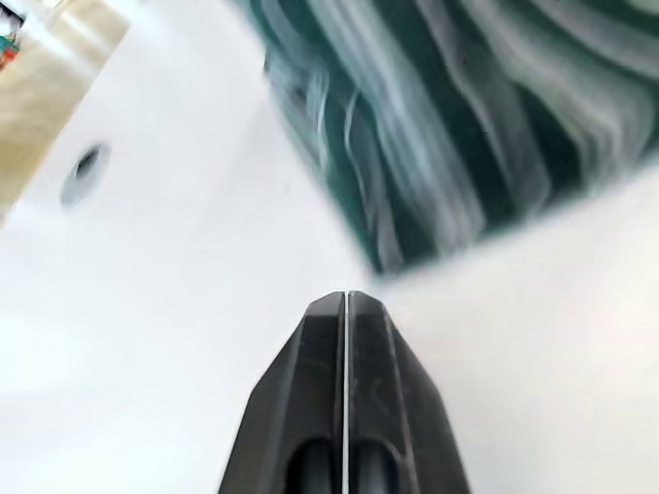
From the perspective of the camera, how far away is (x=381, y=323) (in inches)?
2.83

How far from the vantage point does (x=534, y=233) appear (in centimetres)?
10.8

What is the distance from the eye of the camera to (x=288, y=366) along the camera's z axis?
6.4cm

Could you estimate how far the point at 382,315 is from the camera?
0.248 feet

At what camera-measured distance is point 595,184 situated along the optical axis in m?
0.104

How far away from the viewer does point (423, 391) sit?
0.195ft

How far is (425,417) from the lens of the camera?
5.6 cm
